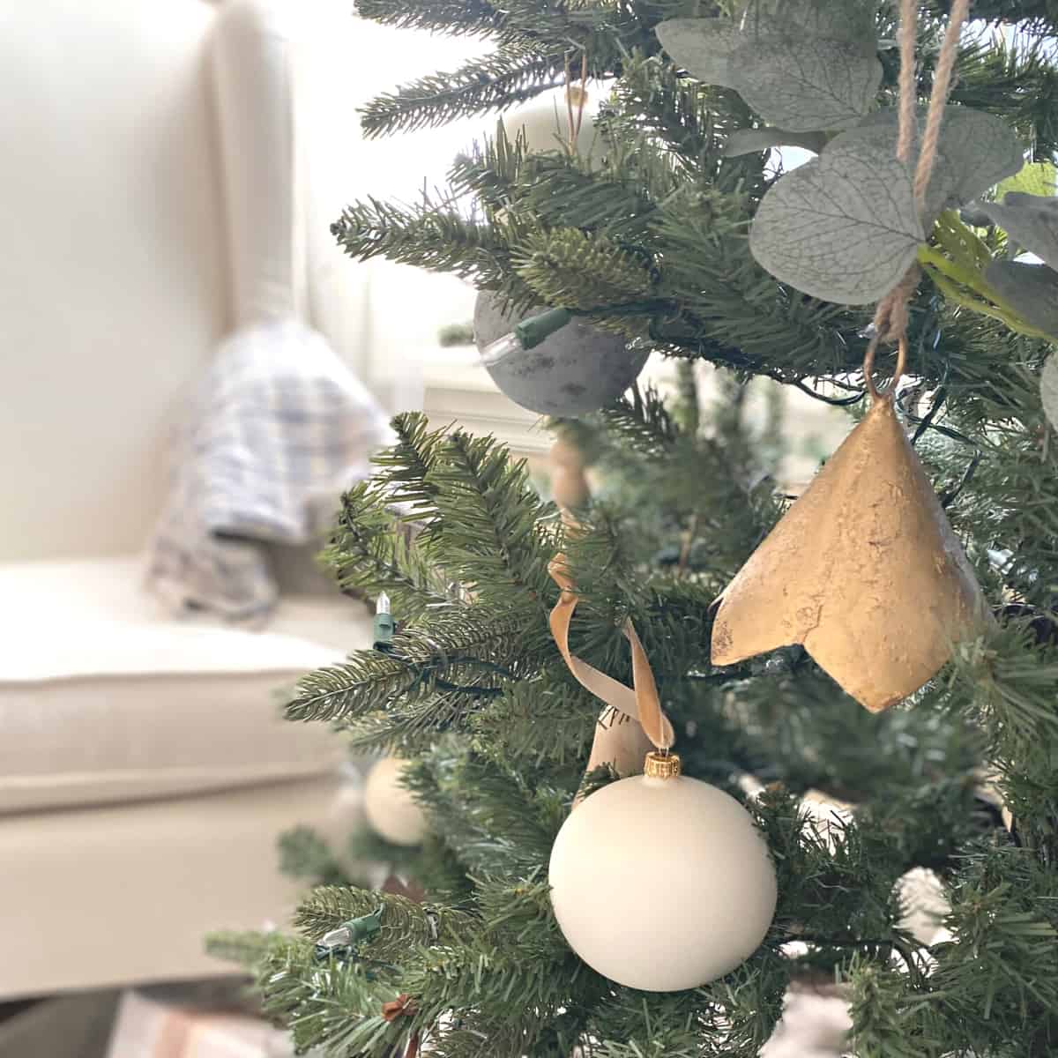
camera-to-white ornament on lower branch at x=661, y=880 distance (cm) ... 58.9
depth of the gold curled ribbon (cm) ... 62.8
proximity winner the surface at x=787, y=80 vs the silver speckled ornament at x=559, y=363 ... surface at x=787, y=80
the artificial pine branch at x=464, y=92 depth (cm) ... 72.5
